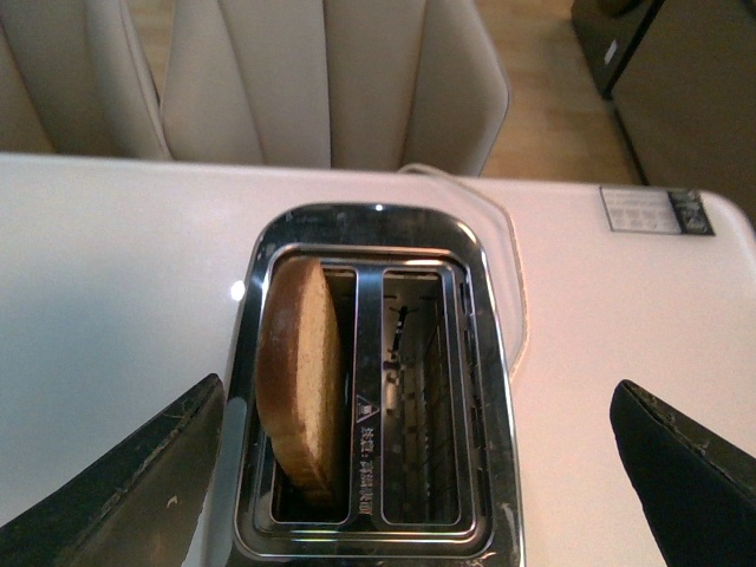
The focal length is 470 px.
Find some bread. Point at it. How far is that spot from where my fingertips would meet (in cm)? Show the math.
Where the fingertips would meet: pixel (414, 394), depth ~ 10.0 cm
Bread: pixel (301, 378), depth ~ 22.0 cm
Forward = object depth - fingertip depth = 22.0 - 10.0 = 12.0 cm
Right of the fingertips ~ -4.3 cm
Down from the fingertips ~ 1.9 cm
Straight-line distance = sqrt(forward**2 + right**2 + down**2) = sqrt(12.0**2 + (-4.3)**2 + 1.9**2) = 12.9 cm
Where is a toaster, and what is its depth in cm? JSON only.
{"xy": [484, 391], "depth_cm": 25.8}
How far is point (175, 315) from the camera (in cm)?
48.6
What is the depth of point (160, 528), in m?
0.08
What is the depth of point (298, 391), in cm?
21.2
